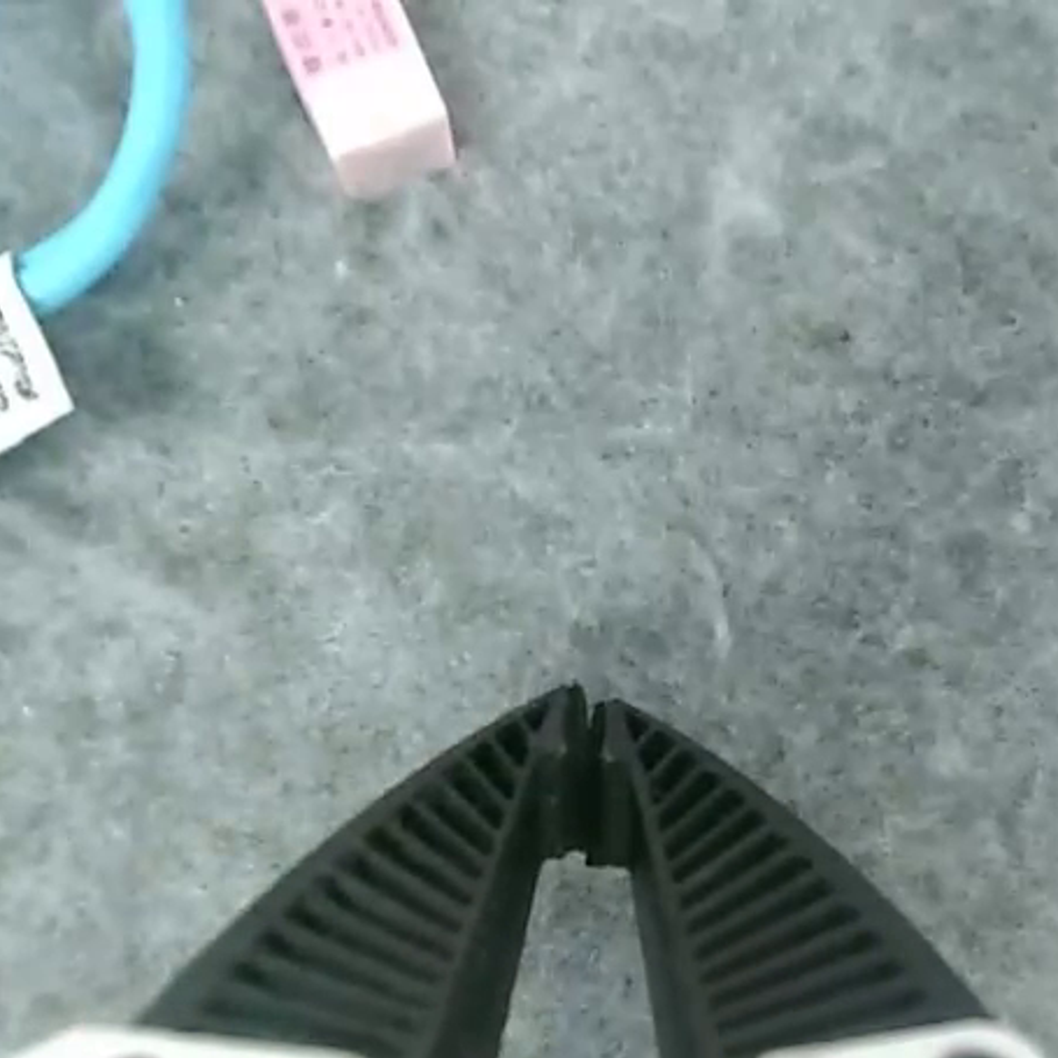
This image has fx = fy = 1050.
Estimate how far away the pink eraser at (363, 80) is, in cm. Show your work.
Real span ≈ 1.6 cm
Edge pixels: (303, 106), (423, 55)
Span in the image = sqrt((423 - 303)^2 + (106 - 55)^2) = 130 px
Depth = focal length * real span / span in the image = 1050 * 1.6 / 130 = 12.9 cm
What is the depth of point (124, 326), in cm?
13.6
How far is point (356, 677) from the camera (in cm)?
13.5
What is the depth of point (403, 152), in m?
0.14
